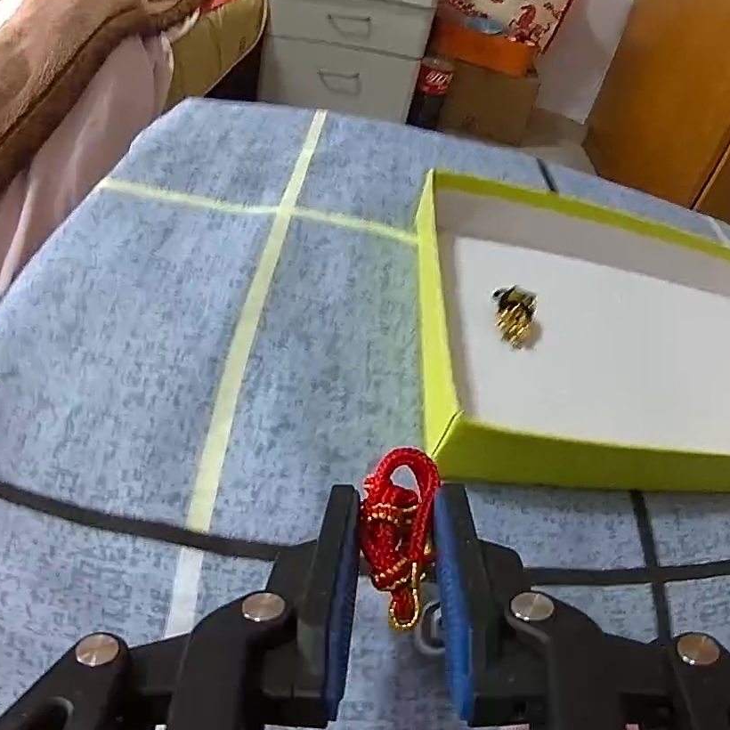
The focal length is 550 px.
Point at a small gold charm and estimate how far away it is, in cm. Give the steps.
Position in the image: (515, 313)
Endpoints: (512, 287), (521, 347)
Apparent size = √((521 - 512)² + (347 - 287)²) = 61 px
Physical size ≈ 2.7 cm
Depth = focal length · physical size / apparent size = 550 · 2.7 / 61 = 24.3 cm
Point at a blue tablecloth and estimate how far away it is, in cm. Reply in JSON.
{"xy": [91, 371], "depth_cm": 17.4}
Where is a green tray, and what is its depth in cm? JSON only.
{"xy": [661, 462], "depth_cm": 17.3}
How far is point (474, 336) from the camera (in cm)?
22.7
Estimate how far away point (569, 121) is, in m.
1.67
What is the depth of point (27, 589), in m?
0.12
